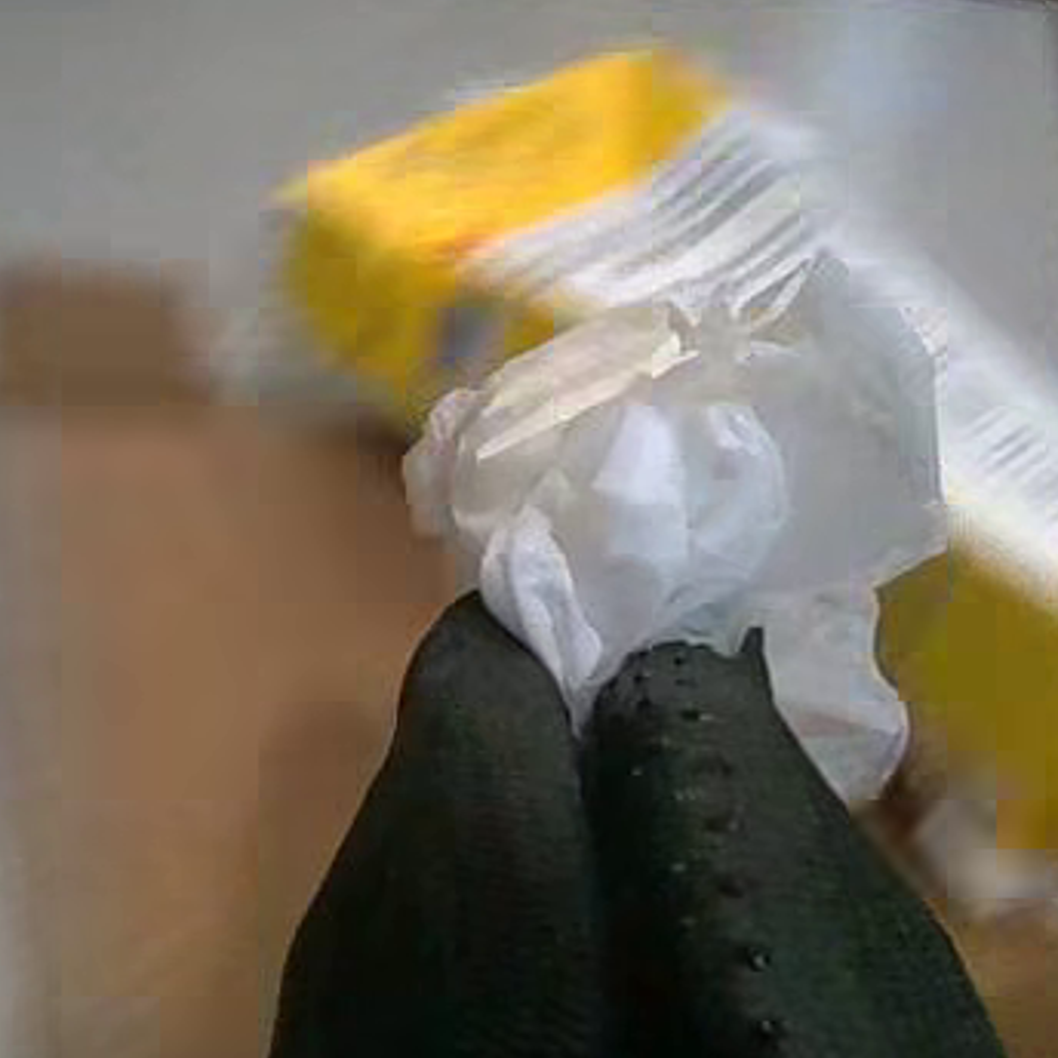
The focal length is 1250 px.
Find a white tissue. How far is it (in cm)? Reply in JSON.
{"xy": [705, 469], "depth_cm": 9.6}
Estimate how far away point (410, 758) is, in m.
0.07
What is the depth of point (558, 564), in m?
0.09
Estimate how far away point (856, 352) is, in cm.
10.5
